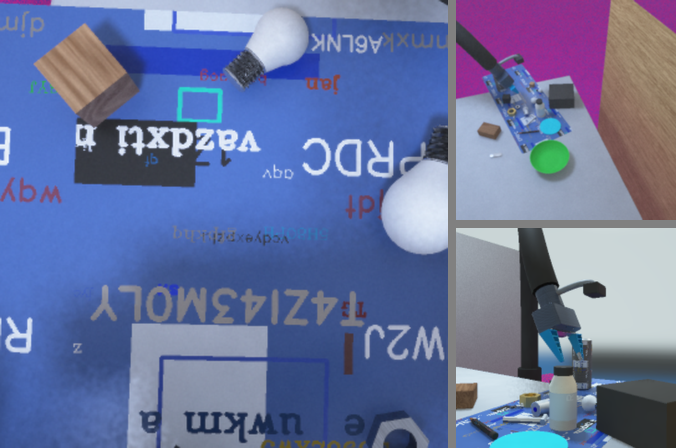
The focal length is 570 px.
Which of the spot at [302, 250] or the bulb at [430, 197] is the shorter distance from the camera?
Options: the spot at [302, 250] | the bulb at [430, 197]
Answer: the bulb at [430, 197]
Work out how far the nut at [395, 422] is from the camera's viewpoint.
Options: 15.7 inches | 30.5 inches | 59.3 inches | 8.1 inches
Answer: 8.1 inches
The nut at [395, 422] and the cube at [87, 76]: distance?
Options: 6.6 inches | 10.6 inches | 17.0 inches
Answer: 6.6 inches
